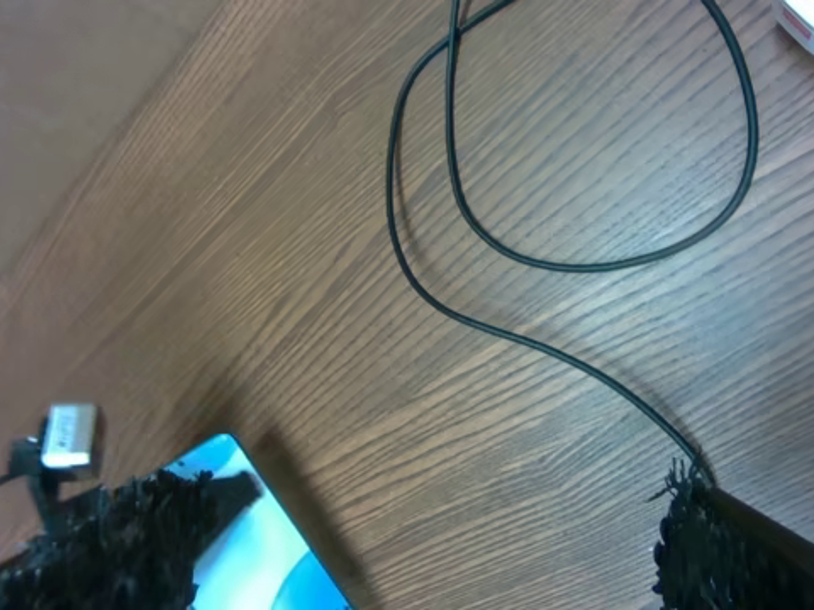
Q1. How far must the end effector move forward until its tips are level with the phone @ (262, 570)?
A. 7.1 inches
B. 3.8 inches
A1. A

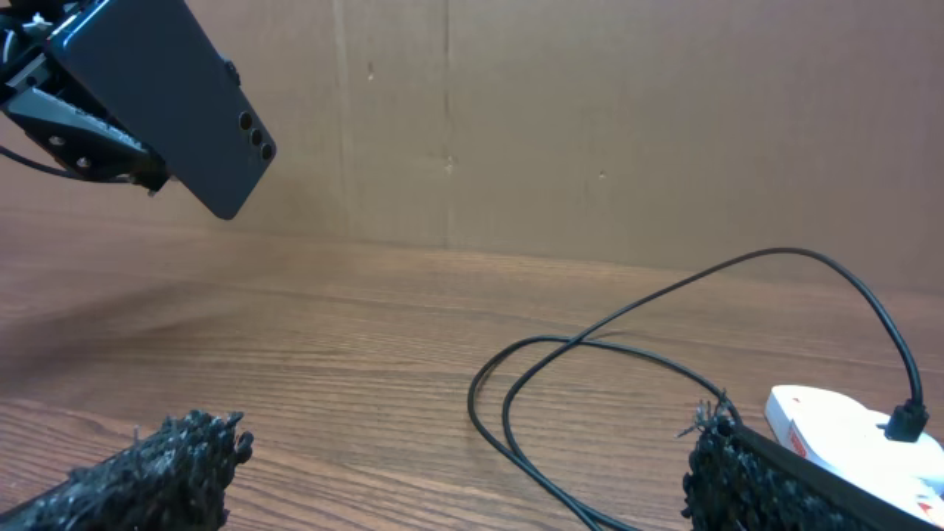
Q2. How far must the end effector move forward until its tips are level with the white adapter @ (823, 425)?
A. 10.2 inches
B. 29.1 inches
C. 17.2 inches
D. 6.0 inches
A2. D

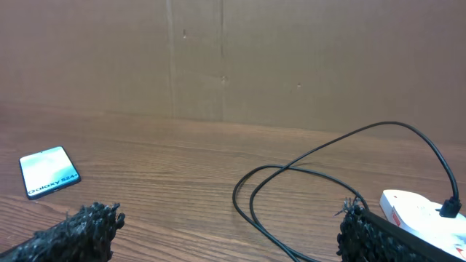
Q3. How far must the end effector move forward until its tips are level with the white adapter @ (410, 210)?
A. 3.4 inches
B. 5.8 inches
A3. B

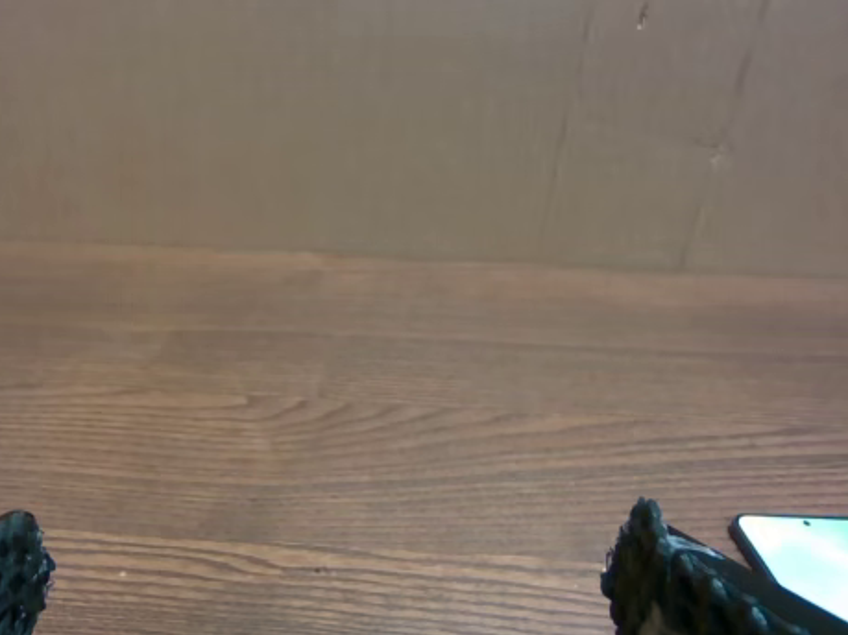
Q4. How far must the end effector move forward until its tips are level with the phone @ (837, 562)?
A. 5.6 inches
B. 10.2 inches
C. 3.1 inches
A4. A

